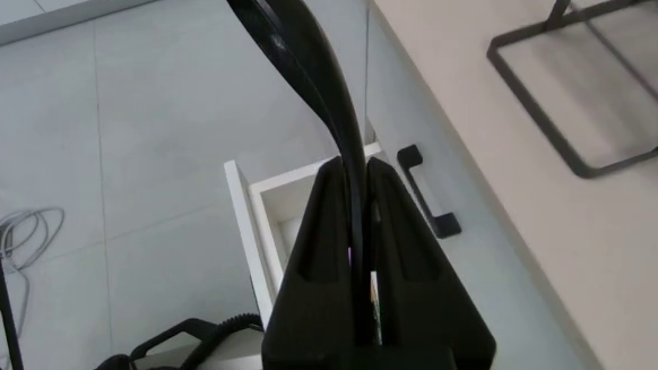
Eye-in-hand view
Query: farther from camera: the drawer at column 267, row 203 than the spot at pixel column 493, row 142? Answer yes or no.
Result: yes
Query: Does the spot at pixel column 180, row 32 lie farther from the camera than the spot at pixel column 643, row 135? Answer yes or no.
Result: yes
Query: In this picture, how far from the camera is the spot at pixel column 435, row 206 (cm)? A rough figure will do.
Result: 37
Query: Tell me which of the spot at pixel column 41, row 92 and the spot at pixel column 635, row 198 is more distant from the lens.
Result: spot at pixel column 41, row 92
